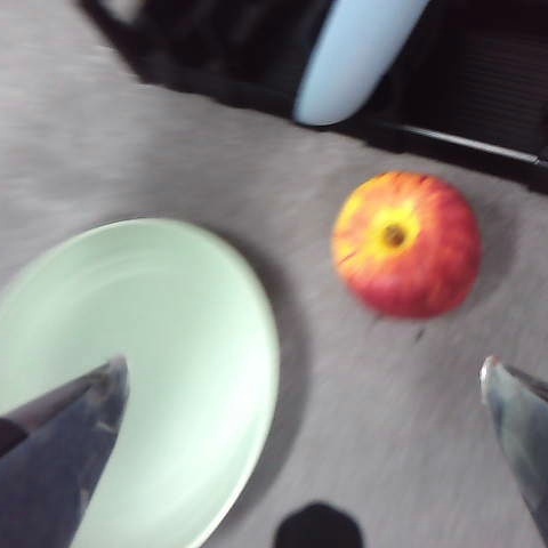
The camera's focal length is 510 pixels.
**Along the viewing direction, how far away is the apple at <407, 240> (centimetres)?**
23

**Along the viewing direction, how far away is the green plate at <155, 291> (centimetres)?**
33

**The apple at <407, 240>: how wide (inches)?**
3

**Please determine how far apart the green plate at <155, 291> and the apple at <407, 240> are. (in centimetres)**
18

